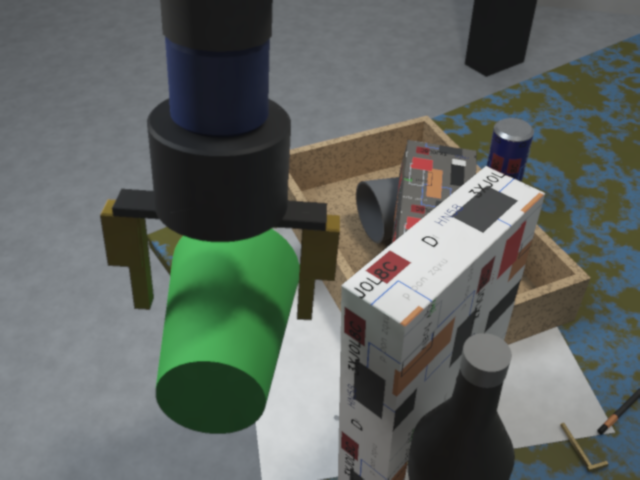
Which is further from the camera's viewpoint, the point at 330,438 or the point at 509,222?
the point at 330,438

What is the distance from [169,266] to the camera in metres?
0.909

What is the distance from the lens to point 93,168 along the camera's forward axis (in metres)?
2.478

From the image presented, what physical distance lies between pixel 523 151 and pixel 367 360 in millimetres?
519

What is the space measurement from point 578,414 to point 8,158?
236.5cm

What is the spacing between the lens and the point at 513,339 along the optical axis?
799 mm

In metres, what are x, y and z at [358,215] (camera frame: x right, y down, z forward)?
(0.056, -0.036, 0.975)

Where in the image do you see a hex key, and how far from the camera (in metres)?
[581,452], 0.693 metres

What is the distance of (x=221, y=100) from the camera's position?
300 millimetres

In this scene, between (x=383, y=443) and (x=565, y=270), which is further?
(x=565, y=270)

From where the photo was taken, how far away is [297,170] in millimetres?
988

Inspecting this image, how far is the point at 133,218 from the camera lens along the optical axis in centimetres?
35.9

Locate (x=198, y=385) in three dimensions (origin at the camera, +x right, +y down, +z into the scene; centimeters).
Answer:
(-6.6, 7.9, 36.4)

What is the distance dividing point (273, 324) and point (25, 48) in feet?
10.660

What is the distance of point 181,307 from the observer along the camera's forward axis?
38.9cm

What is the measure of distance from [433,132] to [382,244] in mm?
204

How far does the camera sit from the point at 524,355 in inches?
31.15

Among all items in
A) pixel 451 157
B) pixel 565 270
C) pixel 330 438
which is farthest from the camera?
pixel 451 157
